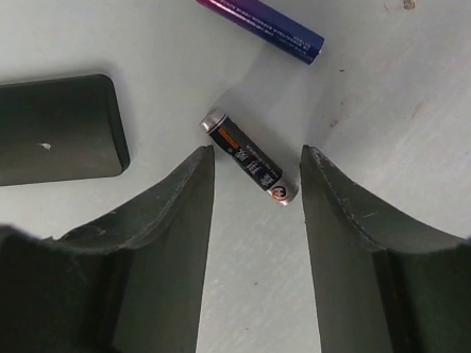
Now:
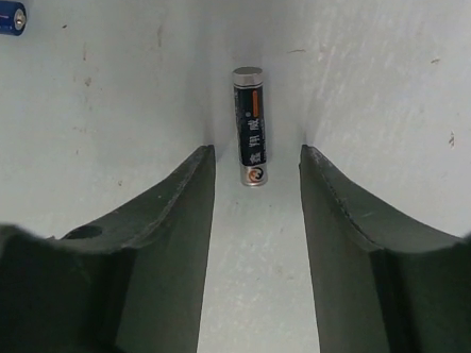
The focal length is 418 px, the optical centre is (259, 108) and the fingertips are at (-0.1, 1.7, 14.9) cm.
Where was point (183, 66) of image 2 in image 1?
[422, 143]
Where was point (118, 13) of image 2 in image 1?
[393, 78]
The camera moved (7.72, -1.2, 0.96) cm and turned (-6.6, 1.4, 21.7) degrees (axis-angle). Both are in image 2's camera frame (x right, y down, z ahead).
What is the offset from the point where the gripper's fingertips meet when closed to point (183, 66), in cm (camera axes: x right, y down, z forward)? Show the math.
Match in image 1: (422, 143)
Lens distortion: small
With the camera's turn undone = (422, 143) rotated by (6.6, -1.4, -21.7) degrees = (404, 35)
Disparity in x = 404 - 183 = 221 px
Pixels from centre = 404 - 259 = 145 px
Depth = (focal length * move right - pixels from centre * move ahead) / disparity = (418 * 7.72 - 145 * 0.96) / 221 = (3226.96 - 139.2) / 221 = 3087.76 / 221 = 14.0 cm
Right of the camera = (x - centre x) * depth / focal length = (183 - 259) * 14.0 / 418 = -2.5 cm
Down from the camera = (y - centre y) * depth / focal length = (66 - 108) * 14.0 / 418 = -1.4 cm
Offset = (right, down, depth) - fingertips = (-2.5, -1.4, 14.0) - (-0.1, 1.7, 14.9) = (-2.4, -3.1, -0.9) cm
If I closed now, would that point be between the fingertips? no
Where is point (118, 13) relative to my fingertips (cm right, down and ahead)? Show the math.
Match in image 1: (393, 78)
Lens distortion: small
With the camera's turn undone = (393, 78) rotated by (6.6, -1.4, -21.7) degrees = (355, -16)
Disparity in x = 355 - 118 = 237 px
Pixels from centre = 355 - 259 = 96 px
Depth = (focal length * move right - pixels from centre * move ahead) / disparity = (418 * 7.72 - 96 * 0.96) / 237 = (3226.96 - 92.16) / 237 = 3134.8 / 237 = 13.2 cm
Right of the camera = (x - centre x) * depth / focal length = (118 - 259) * 13.2 / 418 = -4.5 cm
Down from the camera = (y - centre y) * depth / focal length = (13 - 108) * 13.2 / 418 = -3.0 cm
Offset = (right, down, depth) - fingertips = (-4.5, -3.0, 13.2) - (-0.1, 1.7, 14.9) = (-4.4, -4.7, -1.7) cm
If I closed now, would that point be between the fingertips? no
